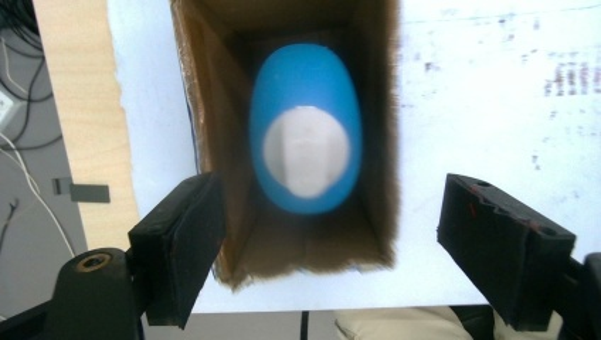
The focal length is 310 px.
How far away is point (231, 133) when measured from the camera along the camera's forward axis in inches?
7.91

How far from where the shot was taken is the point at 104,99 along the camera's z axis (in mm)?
326

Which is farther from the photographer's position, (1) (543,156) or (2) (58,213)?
(2) (58,213)

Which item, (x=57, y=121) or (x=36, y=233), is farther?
(x=36, y=233)

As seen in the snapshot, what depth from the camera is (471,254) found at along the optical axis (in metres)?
0.084

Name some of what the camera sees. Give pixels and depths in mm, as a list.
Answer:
- blue bottle (305,139): 129 mm
- dim box (376,142): 165 mm

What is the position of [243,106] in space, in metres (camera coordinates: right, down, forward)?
(-0.044, -0.049, 0.236)

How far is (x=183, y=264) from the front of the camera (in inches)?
2.84

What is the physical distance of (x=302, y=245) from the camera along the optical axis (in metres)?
0.185

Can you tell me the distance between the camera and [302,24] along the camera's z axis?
24.9cm

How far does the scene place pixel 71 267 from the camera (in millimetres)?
62

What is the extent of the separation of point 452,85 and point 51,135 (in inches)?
49.06

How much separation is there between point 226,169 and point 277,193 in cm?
5.2

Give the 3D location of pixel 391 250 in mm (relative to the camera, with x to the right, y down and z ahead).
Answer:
(46, 40, 156)

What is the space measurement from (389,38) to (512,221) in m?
0.097

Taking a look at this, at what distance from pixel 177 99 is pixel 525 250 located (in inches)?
12.42

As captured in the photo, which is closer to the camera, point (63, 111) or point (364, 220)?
point (364, 220)

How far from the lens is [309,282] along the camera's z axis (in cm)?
33.5
